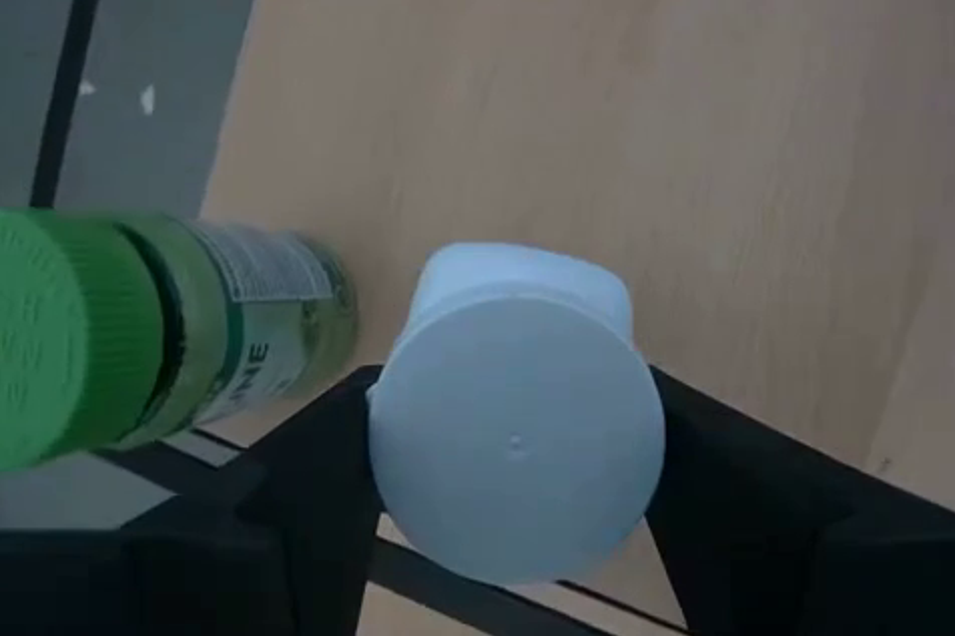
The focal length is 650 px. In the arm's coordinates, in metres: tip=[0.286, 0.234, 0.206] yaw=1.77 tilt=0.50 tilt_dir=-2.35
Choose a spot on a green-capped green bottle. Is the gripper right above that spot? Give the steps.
Green-capped green bottle: at (101, 328)
Going straight down, the gripper lands at: (507, 398)
Offset right in the picture ≈ -0.058 m
Offset up in the picture ≈ 0.012 m
Picture right, in the arm's axes = (cos(yaw), sin(yaw)) = (cos(1.77), sin(1.77)) = (-0.198, 0.980)
Picture up, in the arm's axes = (-sin(yaw), cos(yaw)) = (-0.980, -0.198)
Move = offset right · picture right + offset up · picture up = -0.058 · (-0.198, 0.980) + 0.012 · (-0.980, -0.198) = (0.000, -0.059) m
Target = tip + move = (0.286, 0.234) + (0.000, -0.059) = (0.286, 0.175) m
Distance to move = √(0.000² + (-0.059)²) = 0.059 m
Lined up (within 0.02 m)? 0.059 ≥ 0.02, so no
